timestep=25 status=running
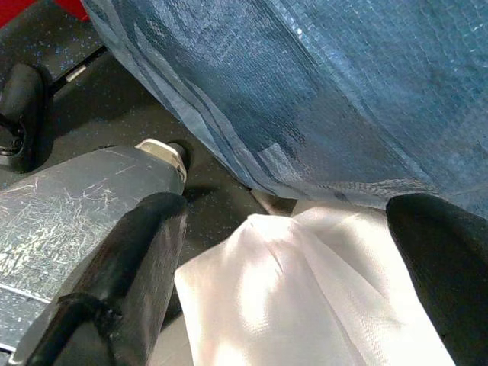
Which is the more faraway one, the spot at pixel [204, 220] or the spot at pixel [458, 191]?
spot at pixel [204, 220]

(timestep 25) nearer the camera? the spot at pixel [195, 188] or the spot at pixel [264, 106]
spot at pixel [264, 106]

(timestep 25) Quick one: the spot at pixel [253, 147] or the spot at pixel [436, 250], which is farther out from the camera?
spot at pixel [253, 147]

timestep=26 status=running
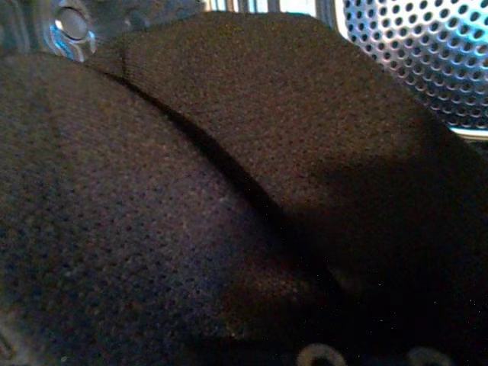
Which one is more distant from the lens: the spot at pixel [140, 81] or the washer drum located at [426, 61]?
washer drum located at [426, 61]

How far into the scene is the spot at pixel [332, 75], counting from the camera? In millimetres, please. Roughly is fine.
66

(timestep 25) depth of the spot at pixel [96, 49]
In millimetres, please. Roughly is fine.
555

